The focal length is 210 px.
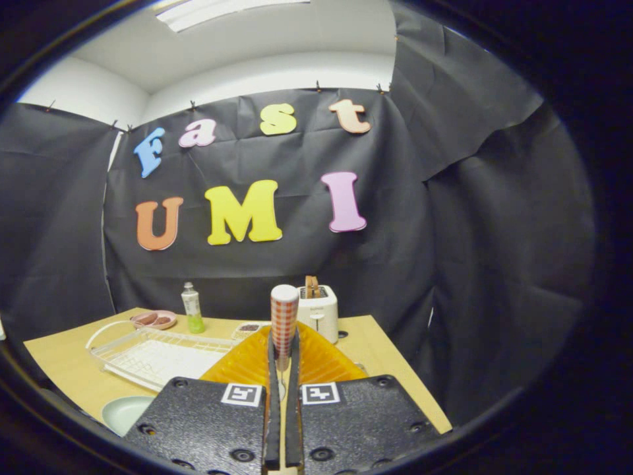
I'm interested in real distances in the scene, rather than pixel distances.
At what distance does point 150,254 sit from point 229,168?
2.186 feet

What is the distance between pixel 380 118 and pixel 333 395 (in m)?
1.305

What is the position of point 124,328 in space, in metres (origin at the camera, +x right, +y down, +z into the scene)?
(-0.719, 0.410, 0.481)

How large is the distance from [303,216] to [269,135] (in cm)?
54.0

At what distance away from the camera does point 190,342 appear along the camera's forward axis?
0.514 meters

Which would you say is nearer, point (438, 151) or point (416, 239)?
point (438, 151)

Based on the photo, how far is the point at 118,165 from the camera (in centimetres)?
81.0

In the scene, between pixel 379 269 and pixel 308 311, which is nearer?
pixel 308 311

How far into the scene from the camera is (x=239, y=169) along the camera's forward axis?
958mm

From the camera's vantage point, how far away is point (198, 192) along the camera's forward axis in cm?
92.7

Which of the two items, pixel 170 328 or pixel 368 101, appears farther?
pixel 368 101

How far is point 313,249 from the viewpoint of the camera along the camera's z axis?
94.6cm

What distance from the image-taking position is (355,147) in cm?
100.7

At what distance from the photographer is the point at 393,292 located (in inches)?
37.68

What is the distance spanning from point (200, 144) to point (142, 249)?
73.6 cm

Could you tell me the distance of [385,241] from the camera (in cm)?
98.1

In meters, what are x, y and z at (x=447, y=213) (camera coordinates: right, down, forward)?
(0.596, -0.126, 0.817)

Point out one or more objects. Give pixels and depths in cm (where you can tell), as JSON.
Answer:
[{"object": "wooden table", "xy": [60, 369]}, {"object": "pink dish", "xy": [154, 320], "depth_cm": 63.3}, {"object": "green-bottomed bottle", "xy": [193, 308], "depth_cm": 62.5}, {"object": "small tray", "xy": [250, 328]}, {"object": "pale green plate", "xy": [122, 413]}, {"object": "white wire dish rack", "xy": [152, 356]}]
